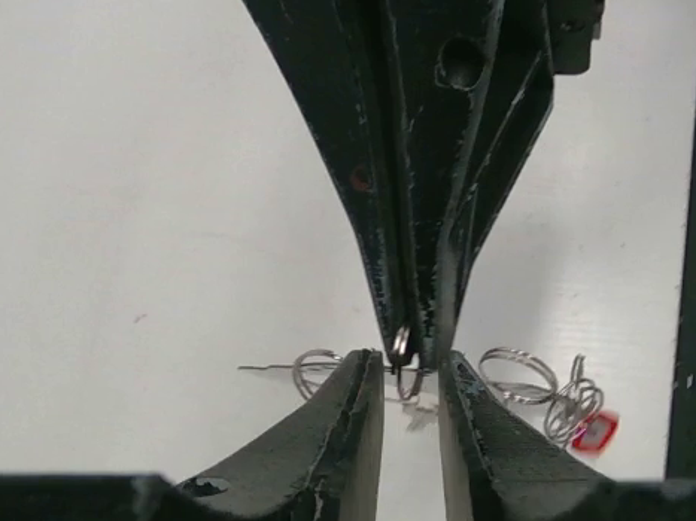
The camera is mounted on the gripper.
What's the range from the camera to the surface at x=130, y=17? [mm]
Estimated at 630 millimeters.
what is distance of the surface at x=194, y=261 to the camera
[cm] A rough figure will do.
Its depth is about 55 centimeters.
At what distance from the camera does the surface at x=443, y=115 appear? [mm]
120 millimeters, roughly.
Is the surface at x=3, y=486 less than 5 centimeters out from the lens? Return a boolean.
true
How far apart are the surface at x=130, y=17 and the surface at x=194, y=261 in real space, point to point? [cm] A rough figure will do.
Best guess: 25 centimeters.
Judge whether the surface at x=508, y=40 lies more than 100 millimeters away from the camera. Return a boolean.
true
